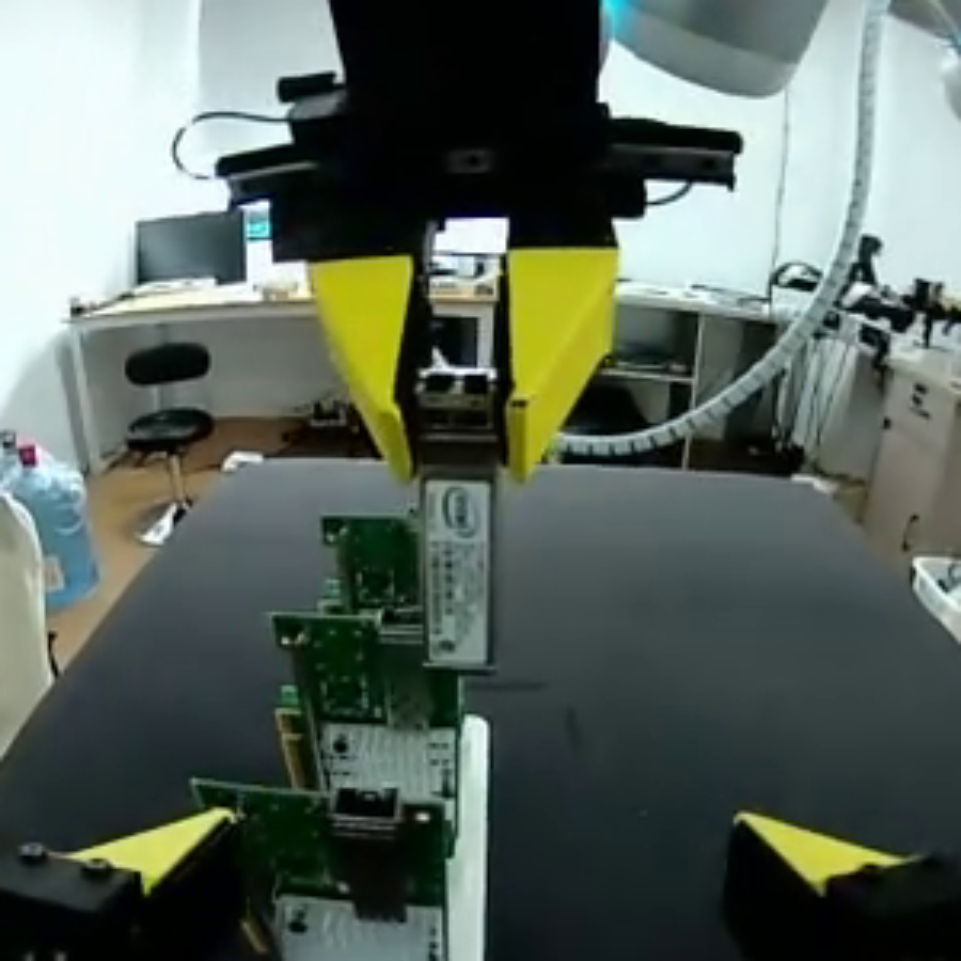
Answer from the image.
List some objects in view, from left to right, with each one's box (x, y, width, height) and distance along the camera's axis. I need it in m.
- blue water bottle: [3, 442, 96, 170]; 1.662 m
- black stool: [125, 343, 90, 205]; 1.973 m
- black computer monitor: [135, 211, 112, 74]; 2.723 m

